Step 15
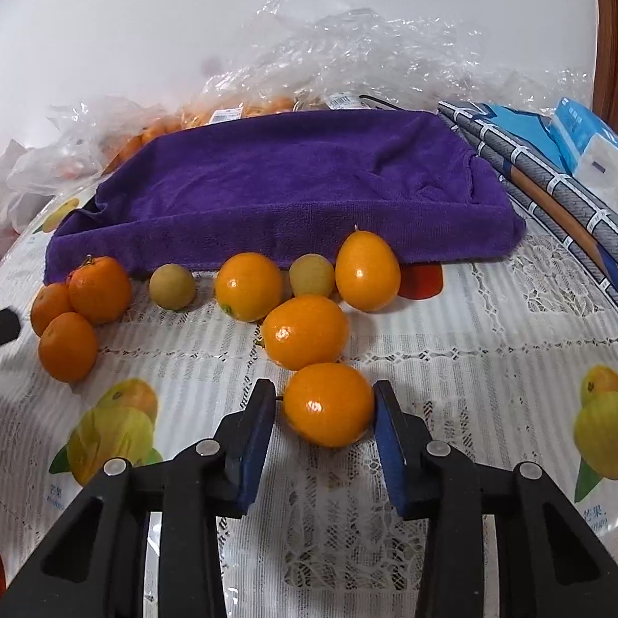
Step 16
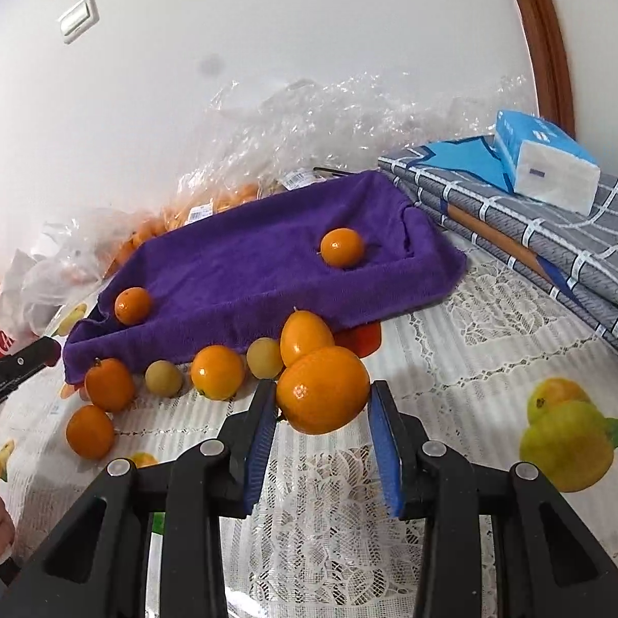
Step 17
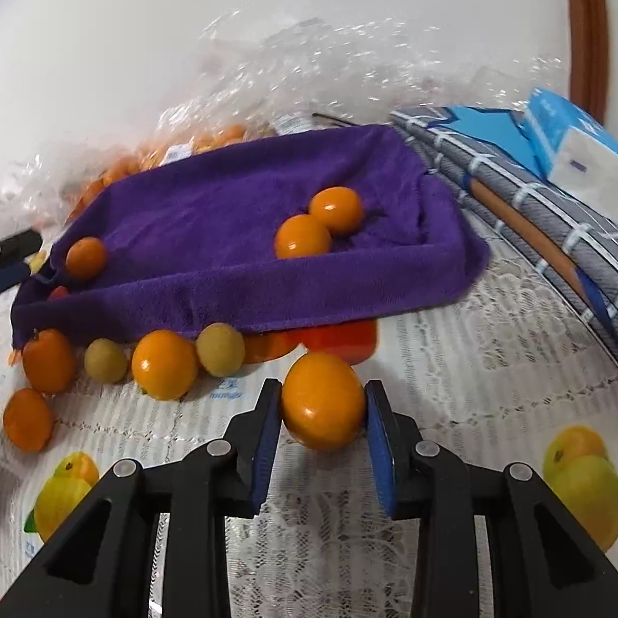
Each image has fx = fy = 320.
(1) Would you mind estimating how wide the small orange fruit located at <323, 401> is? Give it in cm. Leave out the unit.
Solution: 3.0
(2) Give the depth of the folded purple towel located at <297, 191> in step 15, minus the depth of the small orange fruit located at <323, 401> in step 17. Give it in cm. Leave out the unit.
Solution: 13.2
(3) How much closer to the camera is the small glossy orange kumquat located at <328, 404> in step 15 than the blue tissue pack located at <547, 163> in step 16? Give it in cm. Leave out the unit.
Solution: 10.4
